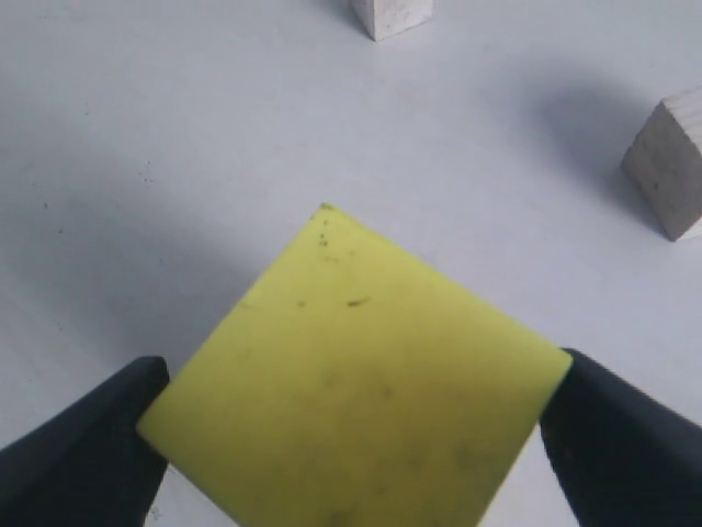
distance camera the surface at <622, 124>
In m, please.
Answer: 0.290 m
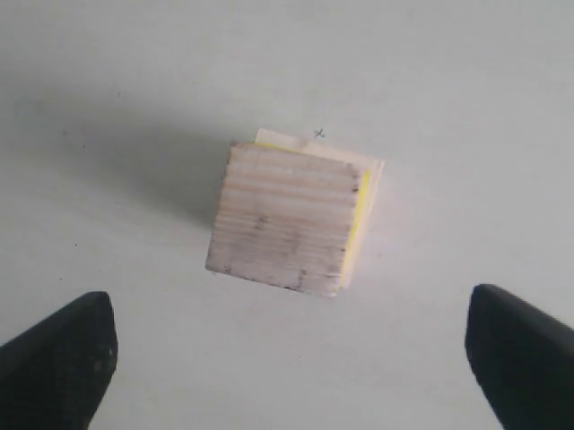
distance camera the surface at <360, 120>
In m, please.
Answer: 0.346 m
